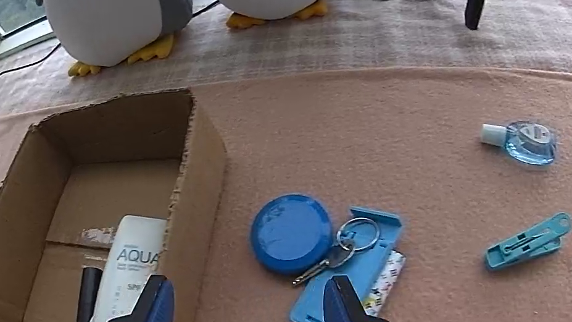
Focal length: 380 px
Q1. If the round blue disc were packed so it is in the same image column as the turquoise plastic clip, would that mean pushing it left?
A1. No.

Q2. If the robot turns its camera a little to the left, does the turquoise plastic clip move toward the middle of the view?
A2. No.

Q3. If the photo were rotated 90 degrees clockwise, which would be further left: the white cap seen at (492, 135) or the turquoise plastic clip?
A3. The turquoise plastic clip.

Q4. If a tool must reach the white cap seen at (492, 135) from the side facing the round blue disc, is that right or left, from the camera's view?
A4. Left.

